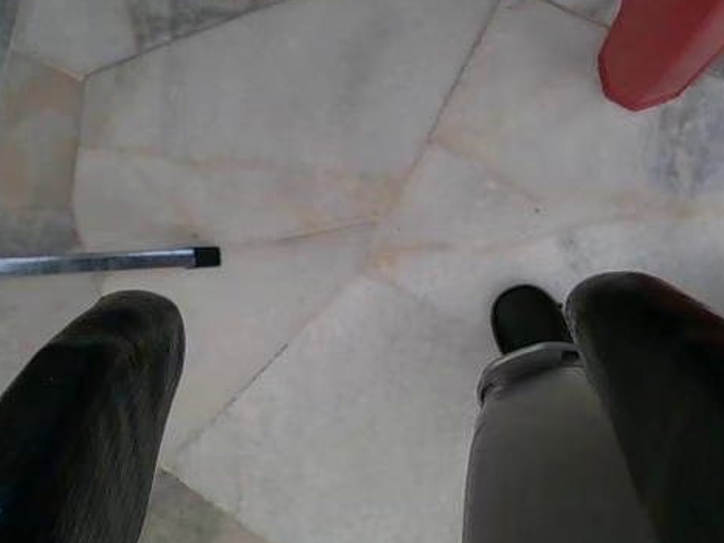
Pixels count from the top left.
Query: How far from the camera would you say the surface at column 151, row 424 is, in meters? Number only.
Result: 0.084
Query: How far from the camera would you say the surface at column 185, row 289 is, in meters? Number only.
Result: 0.695
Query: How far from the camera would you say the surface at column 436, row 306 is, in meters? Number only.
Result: 0.638
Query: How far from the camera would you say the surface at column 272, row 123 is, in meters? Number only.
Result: 0.666
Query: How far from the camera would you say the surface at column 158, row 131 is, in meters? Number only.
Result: 0.695
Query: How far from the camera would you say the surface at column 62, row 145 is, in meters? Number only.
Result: 0.724
